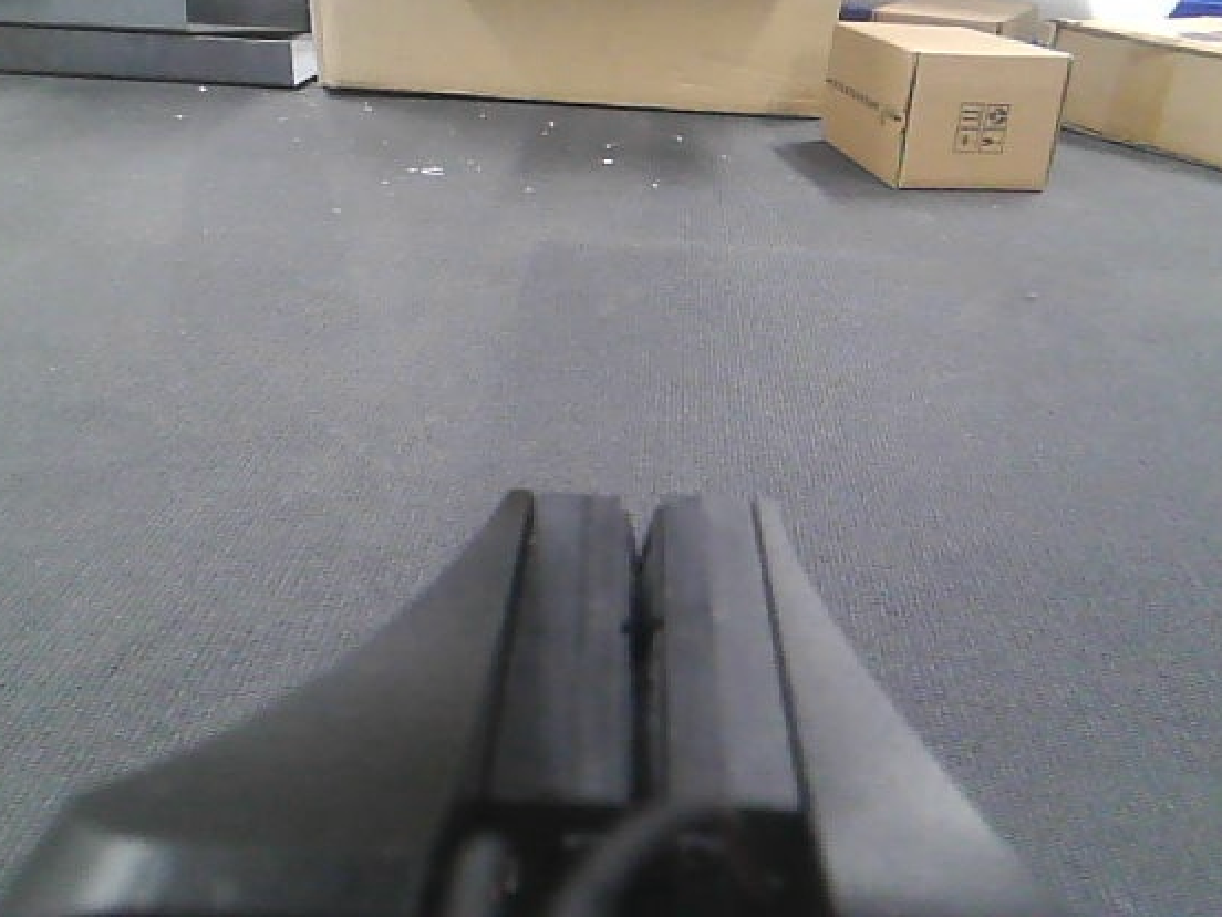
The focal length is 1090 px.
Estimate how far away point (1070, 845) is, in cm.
25.4
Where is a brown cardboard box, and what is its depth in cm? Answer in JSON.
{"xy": [1023, 14], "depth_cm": 97.2}
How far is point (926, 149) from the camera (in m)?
0.74
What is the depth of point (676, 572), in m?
0.10
